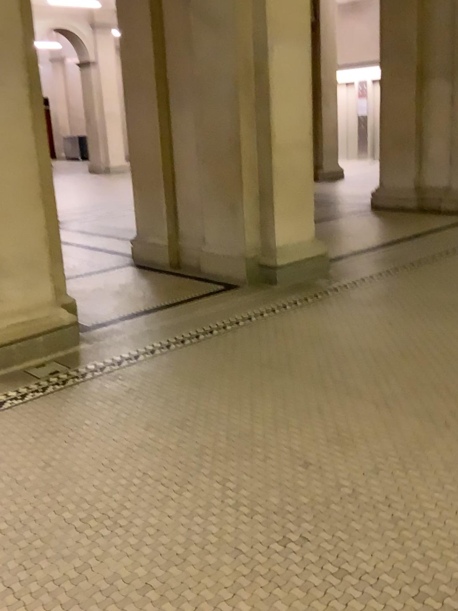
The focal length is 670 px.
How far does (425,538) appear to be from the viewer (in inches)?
89.3

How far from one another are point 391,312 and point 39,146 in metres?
2.62

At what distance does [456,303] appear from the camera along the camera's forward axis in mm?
4837

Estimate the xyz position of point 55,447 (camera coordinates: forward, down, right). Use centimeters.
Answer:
(303, 64, -78)

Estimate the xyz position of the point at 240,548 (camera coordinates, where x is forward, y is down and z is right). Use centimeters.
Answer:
(227, 81, 4)

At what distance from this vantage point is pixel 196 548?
2.29 metres

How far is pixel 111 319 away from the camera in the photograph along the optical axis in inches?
190

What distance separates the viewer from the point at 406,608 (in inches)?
78.1

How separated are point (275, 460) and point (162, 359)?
1371 mm

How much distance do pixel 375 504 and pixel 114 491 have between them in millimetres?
995

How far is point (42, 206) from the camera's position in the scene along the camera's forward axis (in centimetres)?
422

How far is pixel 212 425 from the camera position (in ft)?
10.4

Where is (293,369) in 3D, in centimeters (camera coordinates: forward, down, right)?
(379, 36, 37)

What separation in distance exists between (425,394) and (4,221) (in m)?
2.61

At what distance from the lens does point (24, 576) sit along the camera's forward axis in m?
2.19

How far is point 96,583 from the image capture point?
214cm

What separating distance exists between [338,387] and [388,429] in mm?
512
